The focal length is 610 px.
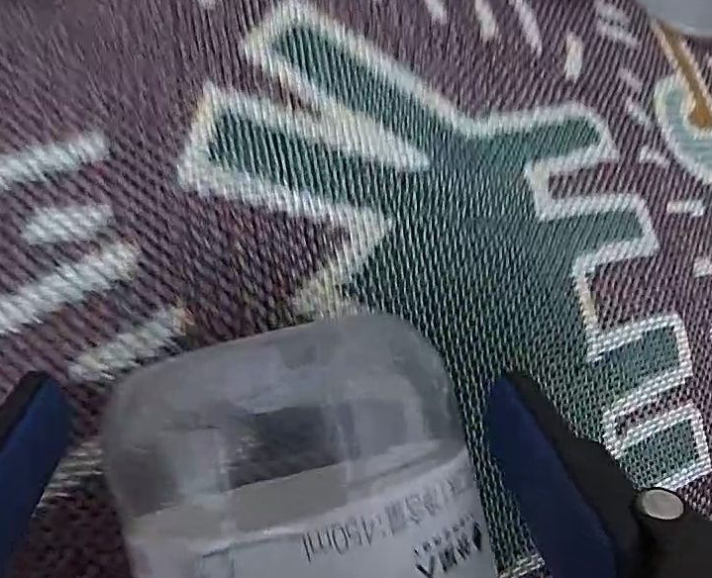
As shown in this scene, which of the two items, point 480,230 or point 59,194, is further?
point 480,230

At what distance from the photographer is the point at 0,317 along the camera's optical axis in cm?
12.0

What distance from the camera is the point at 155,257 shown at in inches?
5.37

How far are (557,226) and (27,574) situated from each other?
171 mm

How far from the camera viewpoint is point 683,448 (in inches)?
7.08

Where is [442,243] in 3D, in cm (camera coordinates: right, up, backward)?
(2.4, 1.2, -16.5)

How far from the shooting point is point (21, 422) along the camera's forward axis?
0.295 ft

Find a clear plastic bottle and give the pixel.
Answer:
[318,563]

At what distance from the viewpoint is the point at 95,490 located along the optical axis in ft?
0.39

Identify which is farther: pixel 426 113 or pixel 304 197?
pixel 426 113

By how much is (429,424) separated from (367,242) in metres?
0.07

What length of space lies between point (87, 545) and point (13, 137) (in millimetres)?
99

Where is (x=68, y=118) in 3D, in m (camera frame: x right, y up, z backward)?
(-0.072, 0.042, -0.136)

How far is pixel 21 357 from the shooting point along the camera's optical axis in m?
0.12

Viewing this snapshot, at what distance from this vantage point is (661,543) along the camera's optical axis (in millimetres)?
71

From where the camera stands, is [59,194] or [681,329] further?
[681,329]

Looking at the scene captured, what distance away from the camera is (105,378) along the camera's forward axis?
12.5 centimetres
